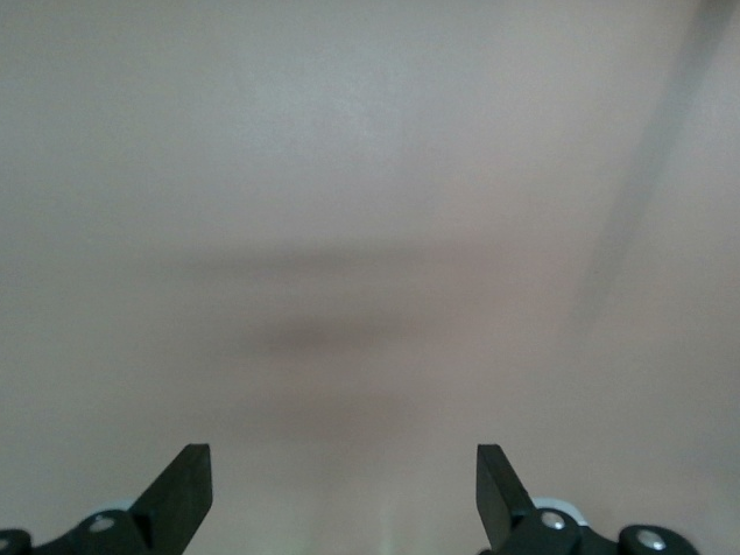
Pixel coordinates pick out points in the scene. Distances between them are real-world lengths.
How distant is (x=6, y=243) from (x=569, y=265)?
0.723 meters

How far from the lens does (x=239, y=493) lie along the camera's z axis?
2.198ft

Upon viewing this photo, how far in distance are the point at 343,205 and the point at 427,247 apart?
122 mm

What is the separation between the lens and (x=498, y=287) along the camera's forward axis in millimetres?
616

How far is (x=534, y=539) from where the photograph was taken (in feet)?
0.317

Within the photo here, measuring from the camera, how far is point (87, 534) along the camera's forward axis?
0.101 m

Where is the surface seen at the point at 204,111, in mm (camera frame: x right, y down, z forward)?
(-194, -195, 532)

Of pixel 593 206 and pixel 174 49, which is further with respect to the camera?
pixel 593 206

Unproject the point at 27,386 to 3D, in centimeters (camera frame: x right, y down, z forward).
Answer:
(-45.9, 14.6, 60.2)

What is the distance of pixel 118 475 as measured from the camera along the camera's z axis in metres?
0.646

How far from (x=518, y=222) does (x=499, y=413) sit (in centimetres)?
28.5

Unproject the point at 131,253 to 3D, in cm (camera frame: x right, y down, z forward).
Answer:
(-30.1, -3.0, 56.8)

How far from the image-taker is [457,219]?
1.930 feet

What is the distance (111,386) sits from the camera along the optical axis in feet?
2.004

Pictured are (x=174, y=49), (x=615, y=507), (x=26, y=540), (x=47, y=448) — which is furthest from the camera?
(x=615, y=507)

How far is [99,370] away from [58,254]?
161mm

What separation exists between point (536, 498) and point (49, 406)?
73.4cm

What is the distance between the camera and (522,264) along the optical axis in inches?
24.03

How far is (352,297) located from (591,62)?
418mm

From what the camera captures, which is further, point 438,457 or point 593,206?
point 438,457

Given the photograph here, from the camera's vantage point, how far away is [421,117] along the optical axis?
55.2 cm

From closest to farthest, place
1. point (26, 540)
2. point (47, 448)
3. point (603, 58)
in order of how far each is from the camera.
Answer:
point (26, 540) → point (603, 58) → point (47, 448)

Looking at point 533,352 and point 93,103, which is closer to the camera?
point 93,103
